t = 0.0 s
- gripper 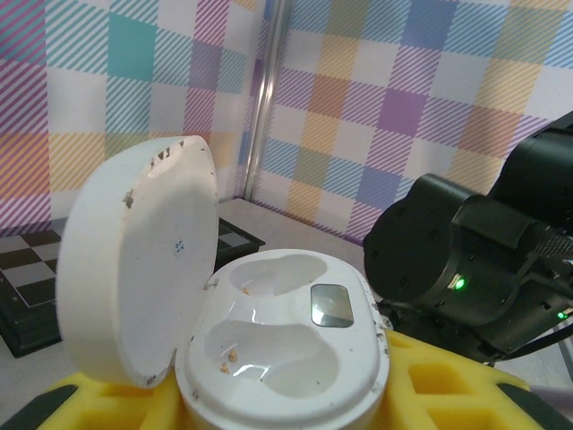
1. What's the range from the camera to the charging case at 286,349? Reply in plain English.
The depth of the charging case at 286,349 is 2.5 inches.
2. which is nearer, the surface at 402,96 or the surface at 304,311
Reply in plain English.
The surface at 402,96 and the surface at 304,311 differ in depth, and the closer of them is the surface at 304,311.
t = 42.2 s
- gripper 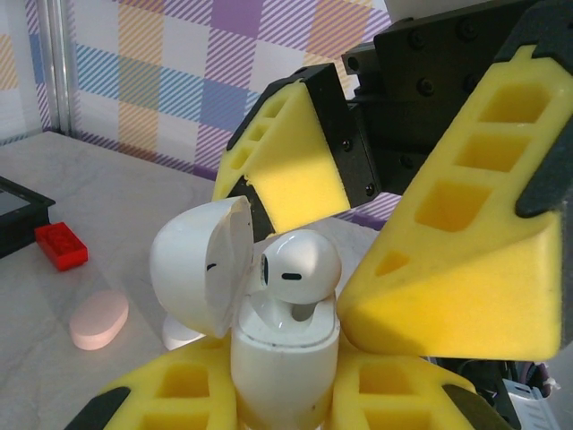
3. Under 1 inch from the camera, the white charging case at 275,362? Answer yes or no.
No.
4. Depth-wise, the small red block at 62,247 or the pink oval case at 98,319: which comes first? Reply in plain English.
The nearer to the camera, of the small red block at 62,247 and the pink oval case at 98,319, is the pink oval case.
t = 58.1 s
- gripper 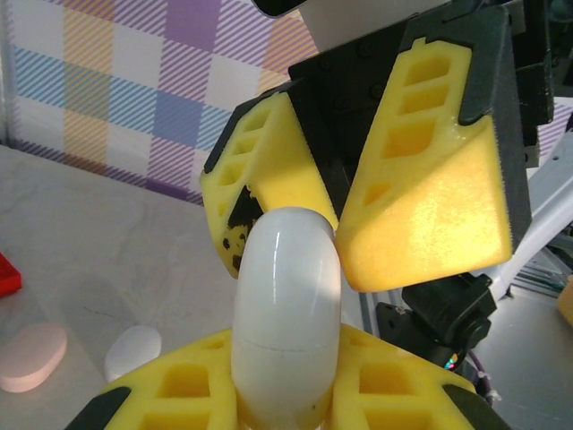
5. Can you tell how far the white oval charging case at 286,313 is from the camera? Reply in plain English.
Seen from the camera, the white oval charging case at 286,313 lies at a depth of 2.3 inches.
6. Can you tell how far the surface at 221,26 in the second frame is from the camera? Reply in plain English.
The distance between the camera and the surface at 221,26 in the second frame comes out to 24.2 inches.
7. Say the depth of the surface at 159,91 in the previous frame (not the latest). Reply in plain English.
The depth at the surface at 159,91 in the previous frame (not the latest) is 27.2 inches.
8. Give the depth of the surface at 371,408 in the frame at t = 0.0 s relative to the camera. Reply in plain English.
The depth at the surface at 371,408 in the frame at t = 0.0 s is 2.1 inches.
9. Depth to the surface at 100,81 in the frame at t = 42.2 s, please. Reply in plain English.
The picture puts the surface at 100,81 in the frame at t = 42.2 s at a depth of 27.7 inches.
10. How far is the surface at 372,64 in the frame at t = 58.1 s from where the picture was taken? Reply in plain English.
The camera is separated from the surface at 372,64 in the frame at t = 58.1 s by 4.8 inches.
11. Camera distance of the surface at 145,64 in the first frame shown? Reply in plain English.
The picture puts the surface at 145,64 in the first frame shown at a depth of 23.0 inches.
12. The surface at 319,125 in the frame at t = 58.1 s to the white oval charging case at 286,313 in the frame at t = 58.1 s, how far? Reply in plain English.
The actual distance between the surface at 319,125 in the frame at t = 58.1 s and the white oval charging case at 286,313 in the frame at t = 58.1 s is close to 3.7 inches.
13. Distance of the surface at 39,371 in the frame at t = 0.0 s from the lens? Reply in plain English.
The distance from the camera to the surface at 39,371 in the frame at t = 0.0 s is 12.7 inches.
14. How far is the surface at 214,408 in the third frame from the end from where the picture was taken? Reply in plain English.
The surface at 214,408 in the third frame from the end appears at a camera distance of 2.1 inches.
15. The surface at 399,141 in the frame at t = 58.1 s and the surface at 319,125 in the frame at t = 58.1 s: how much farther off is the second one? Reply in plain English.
Behind the surface at 399,141 in the frame at t = 58.1 s, at a greater camera distance, sits the surface at 319,125 in the frame at t = 58.1 s, by 2.2 inches.
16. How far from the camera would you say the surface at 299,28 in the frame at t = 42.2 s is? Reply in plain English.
The z-distance from the camera to the surface at 299,28 in the frame at t = 42.2 s is 23.3 inches.
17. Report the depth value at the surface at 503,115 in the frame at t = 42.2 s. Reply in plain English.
The surface at 503,115 in the frame at t = 42.2 s appears at a camera distance of 2.8 inches.
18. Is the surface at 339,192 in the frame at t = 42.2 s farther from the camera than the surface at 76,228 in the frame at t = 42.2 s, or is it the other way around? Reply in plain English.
For the surface at 339,192 in the frame at t = 42.2 s versus the surface at 76,228 in the frame at t = 42.2 s, the deeper object is the surface at 76,228 in the frame at t = 42.2 s.
